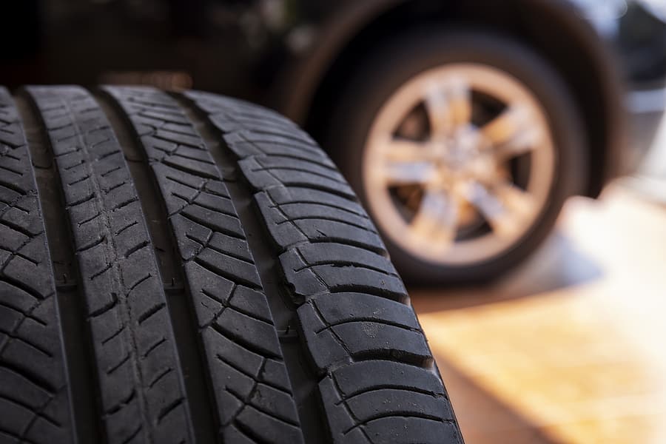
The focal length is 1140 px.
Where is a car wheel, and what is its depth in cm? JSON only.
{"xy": [458, 152], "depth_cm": 283.0}
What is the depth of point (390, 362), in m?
1.513
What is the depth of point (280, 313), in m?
1.513
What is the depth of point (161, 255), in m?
1.533
